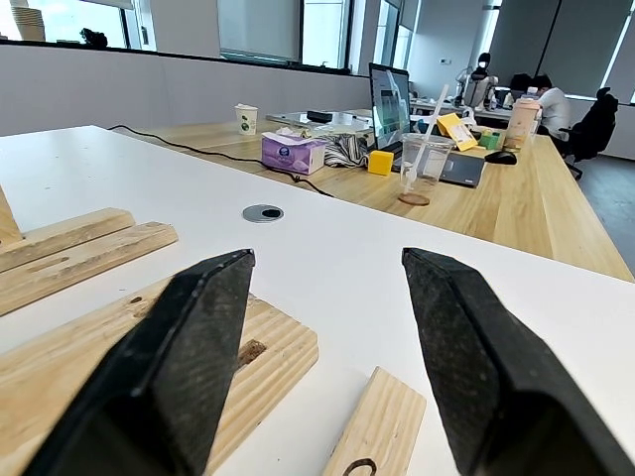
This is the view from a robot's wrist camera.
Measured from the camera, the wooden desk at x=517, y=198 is 0.624 m away.
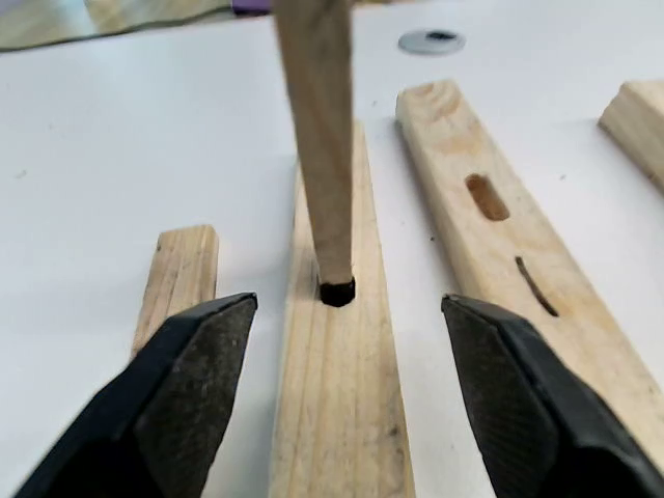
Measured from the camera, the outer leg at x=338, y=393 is 0.099 m away.
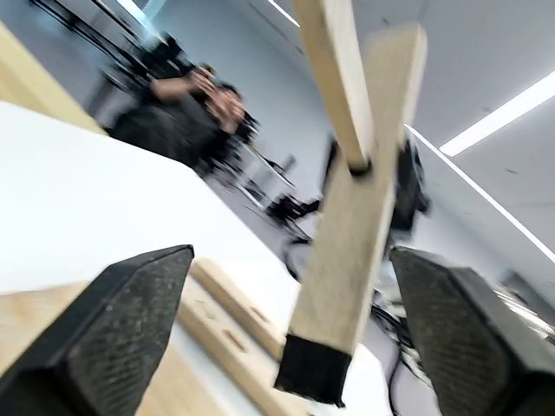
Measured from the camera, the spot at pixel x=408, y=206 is 0.187 m away.
